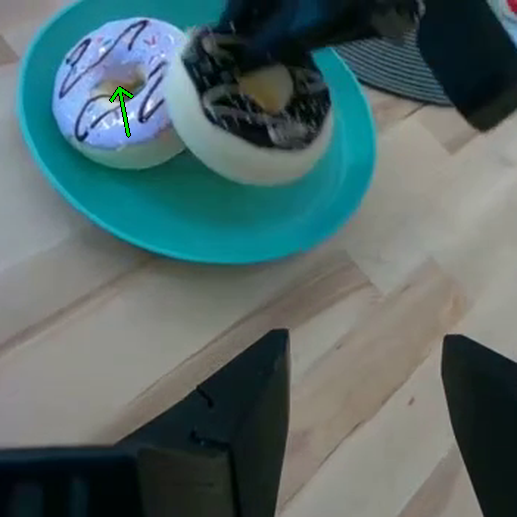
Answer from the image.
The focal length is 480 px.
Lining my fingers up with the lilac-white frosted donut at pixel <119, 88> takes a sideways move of 12.1 centimeters left.
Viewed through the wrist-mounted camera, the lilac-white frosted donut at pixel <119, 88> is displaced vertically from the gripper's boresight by 6.0 centimeters up.
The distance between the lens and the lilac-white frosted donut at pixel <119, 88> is 24.9 centimeters.
